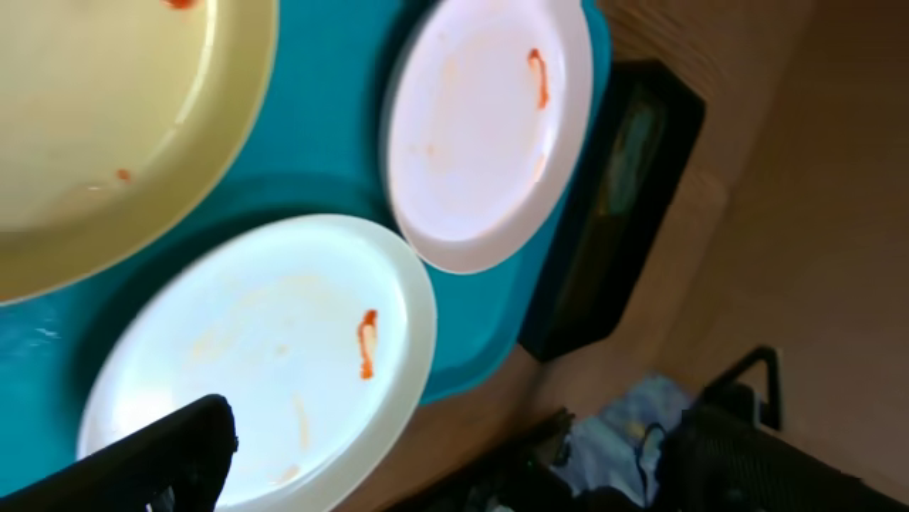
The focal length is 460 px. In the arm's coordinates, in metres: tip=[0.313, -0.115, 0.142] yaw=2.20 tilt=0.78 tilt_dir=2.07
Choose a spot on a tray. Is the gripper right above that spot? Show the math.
Tray: at (304, 171)
Going straight down, the gripper lands at: (195, 197)
Offset right in the picture ≈ 0.050 m
Offset up in the picture ≈ -0.001 m
Picture right, in the arm's axes = (cos(yaw), sin(yaw)) = (cos(2.20), sin(2.20)) = (-0.589, 0.808)
Picture up, in the arm's axes = (-sin(yaw), cos(yaw)) = (-0.808, -0.589)
Move = offset right × picture right + offset up × picture up = 0.050 × (-0.589, 0.808) + (-0.001) × (-0.808, -0.589) = (-0.029, 0.041) m
Goal = tip + move = (0.313, -0.115) + (-0.029, 0.041) = (0.284, -0.074) m
Length of the move = √((-0.029)² + 0.041²) = 0.050 m
Lined up (within 0.02 m)? 0.050 ≥ 0.02, so no
